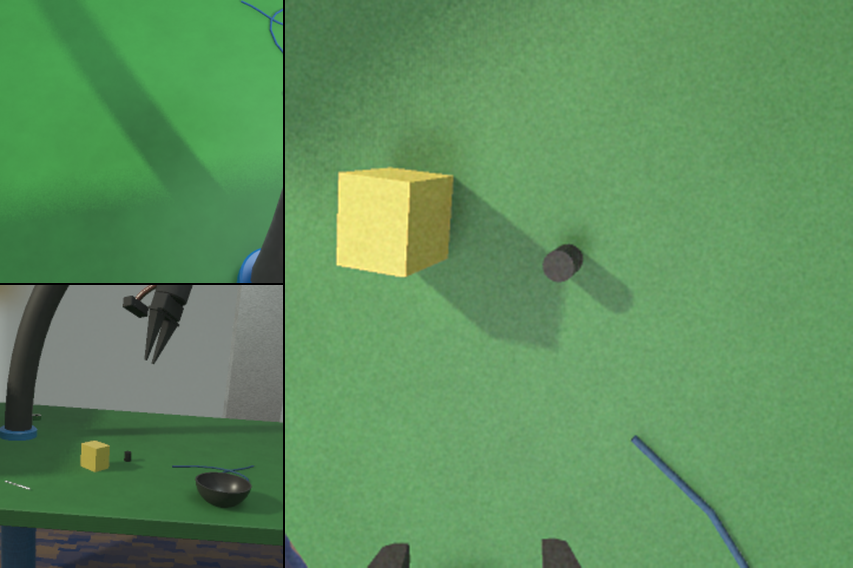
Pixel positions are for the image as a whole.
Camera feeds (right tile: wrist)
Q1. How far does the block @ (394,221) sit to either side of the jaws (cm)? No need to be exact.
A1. left 5 cm

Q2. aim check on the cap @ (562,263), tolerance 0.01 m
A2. no

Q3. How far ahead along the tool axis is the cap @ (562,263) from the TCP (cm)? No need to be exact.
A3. about 19 cm

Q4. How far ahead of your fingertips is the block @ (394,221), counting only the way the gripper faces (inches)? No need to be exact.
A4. about 8 in

